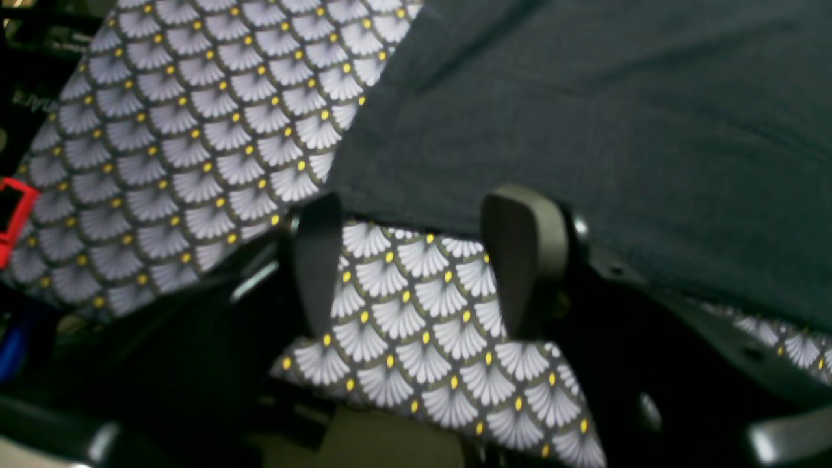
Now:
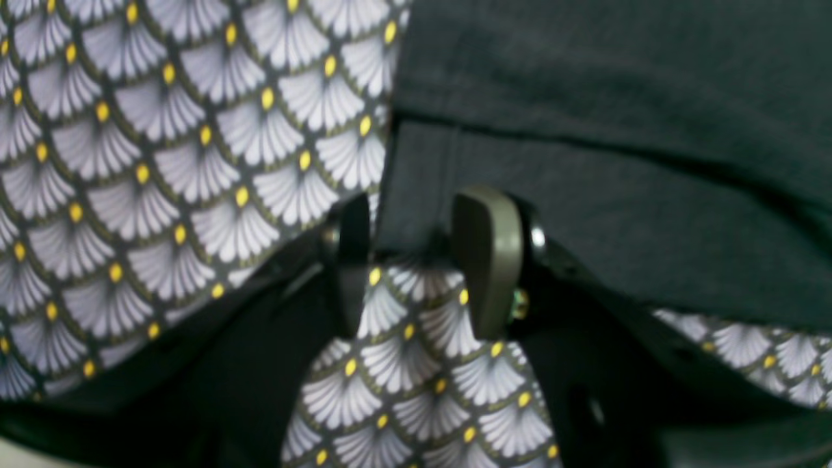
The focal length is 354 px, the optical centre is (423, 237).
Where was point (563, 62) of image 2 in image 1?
[515, 59]
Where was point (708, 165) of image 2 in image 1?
[611, 118]
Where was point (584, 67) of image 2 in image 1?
[528, 62]
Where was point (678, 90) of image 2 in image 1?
[588, 77]
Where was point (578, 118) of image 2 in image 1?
[524, 88]
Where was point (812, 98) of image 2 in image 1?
[681, 85]
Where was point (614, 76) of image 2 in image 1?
[547, 67]
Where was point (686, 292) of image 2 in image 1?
[602, 192]
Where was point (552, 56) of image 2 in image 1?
[509, 56]
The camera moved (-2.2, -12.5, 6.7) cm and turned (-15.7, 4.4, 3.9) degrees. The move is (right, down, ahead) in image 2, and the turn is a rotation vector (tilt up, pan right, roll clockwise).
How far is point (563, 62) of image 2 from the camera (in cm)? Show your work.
In image 1: (515, 59)
Lens distortion: small
Without the rotation = (515, 59) rotated by (15.7, -4.4, -3.9) degrees = (484, -88)
Parallax in y = -88 − 62 = -150 px
Pixels from centre = -88 − 237 = -325 px
Depth = (focal length × move down − pixels from centre × move ahead) ÷ parallax = (354 × (-12.5) − (-325) × 6.7) ÷ (-150) = (-4425 − (-2177.5)) ÷ (-150) = -2247.5 ÷ (-150) = 15.0 cm
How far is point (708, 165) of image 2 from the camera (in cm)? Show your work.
In image 1: (611, 118)
Lens distortion: small
Without the rotation = (611, 118) rotated by (15.7, -4.4, -3.9) degrees = (589, -10)
Parallax in y = -10 − 165 = -175 px
Pixels from centre = -10 − 237 = -247 px
Depth = (focal length × move down − pixels from centre × move ahead) ÷ parallax = (354 × (-12.5) − (-247) × 6.7) ÷ (-175) = (-4425 − (-1654.9)) ÷ (-175) = -2770.1 ÷ (-175) = 15.8 cm
